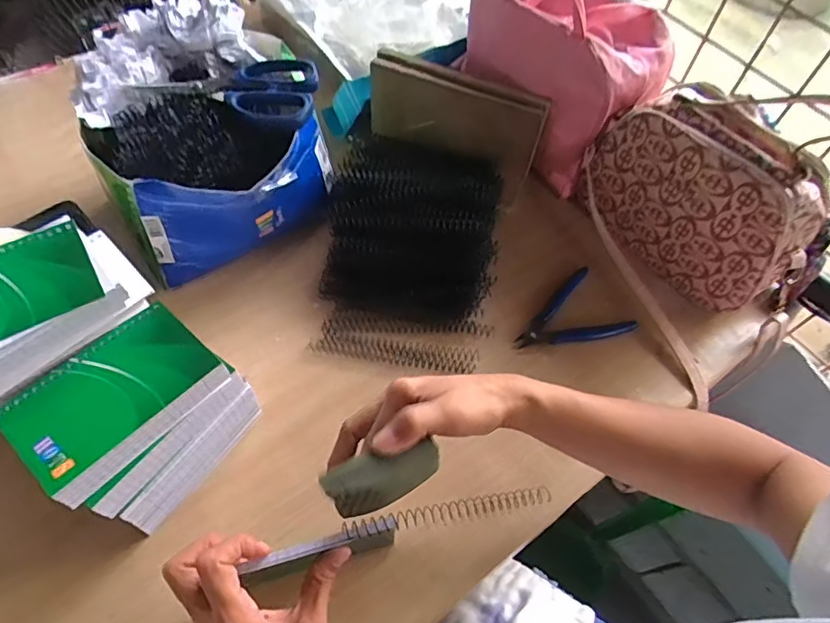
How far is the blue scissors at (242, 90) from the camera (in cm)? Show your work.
Edges: (129, 87), (318, 87)
Actual size across the line of sight ~ 17.0 cm
Apparent size = 318 - 129 = 189 px
Focal length ~ 510 px
Depth = focal length * actual size / apparent size = 510 * 17.0 / 189 = 45.9 cm
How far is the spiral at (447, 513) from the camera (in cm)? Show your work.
Edges: (342, 530), (551, 495)
Actual size across the line of sight ~ 15.0 cm
Apparent size = sqrt((551 - 342)**2 + (530 - 495)**2) = 212 px
Depth = focal length * actual size / apparent size = 510 * 15.0 / 212 = 36.1 cm
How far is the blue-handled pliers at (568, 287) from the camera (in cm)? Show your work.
Edges: (514, 343), (586, 276)
Actual size across the line of sight ~ 10.1 cm
Apparent size = sqrt((586 - 514)**2 + (343 - 276)**2) = 98 px
Depth = focal length * actual size / apparent size = 510 * 10.1 / 98 = 52.6 cm
